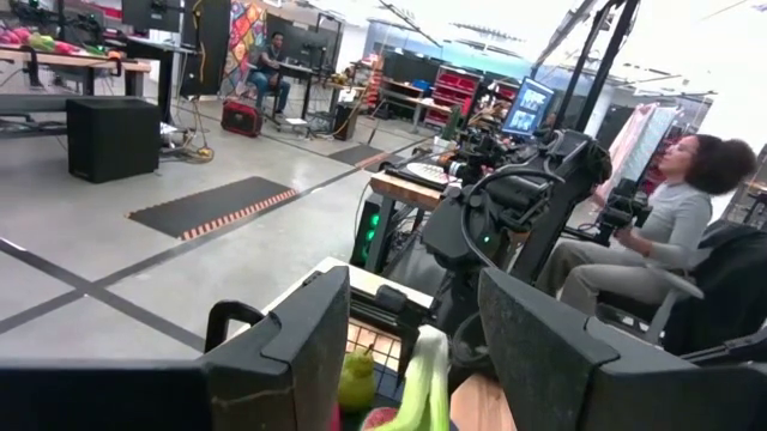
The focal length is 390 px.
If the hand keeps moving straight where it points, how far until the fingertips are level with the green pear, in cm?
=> 30.6 centimeters
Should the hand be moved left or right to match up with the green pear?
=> Left
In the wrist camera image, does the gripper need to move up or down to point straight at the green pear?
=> Down
